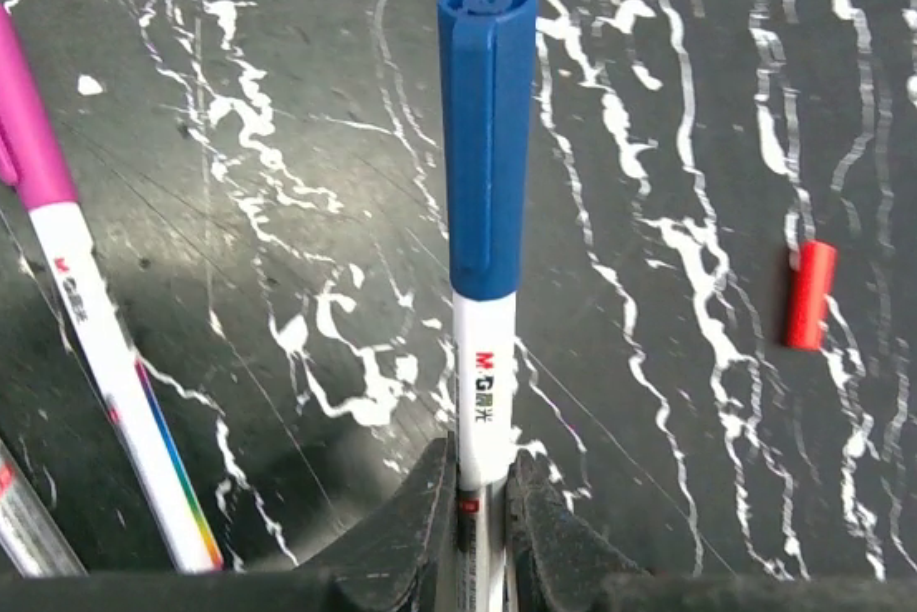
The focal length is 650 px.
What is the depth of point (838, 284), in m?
0.276
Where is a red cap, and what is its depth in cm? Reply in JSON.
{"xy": [818, 256], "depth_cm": 25.3}
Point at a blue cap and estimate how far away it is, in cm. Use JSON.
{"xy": [486, 15], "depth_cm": 7.4}
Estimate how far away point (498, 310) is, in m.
0.102
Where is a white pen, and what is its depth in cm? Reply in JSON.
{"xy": [10, 121], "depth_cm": 13.4}
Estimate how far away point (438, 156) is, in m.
0.189
